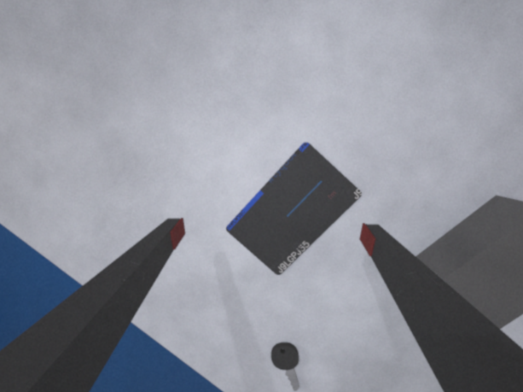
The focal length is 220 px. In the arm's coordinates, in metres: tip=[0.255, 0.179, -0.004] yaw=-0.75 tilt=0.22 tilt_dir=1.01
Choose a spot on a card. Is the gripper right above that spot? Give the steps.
Card: pixel (293, 208)
Spot straight below the gripper: (273, 212)
Error right in the picture ≈ 0.014 m
Error up in the picture ≈ 0.002 m
Picture right, in the arm's axes = (cos(yaw), sin(yaw)) = (cos(-0.75), sin(-0.75)) = (0.732, -0.682)
Picture up, in the arm's axes = (-sin(yaw), cos(yaw)) = (0.682, 0.732)
Move = error right * picture right + error up * picture up = 0.014 * (0.732, -0.682) + 0.002 * (0.682, 0.732) = (0.012, -0.008) m
New position = tip + move = (0.255, 0.179) + (0.012, -0.008) = (0.267, 0.171) m
Length of the move = sqrt(0.012^2 + (-0.008)^2) = 0.014 m
Lined up (within 0.02 m)? 0.014 < 0.02, so yes
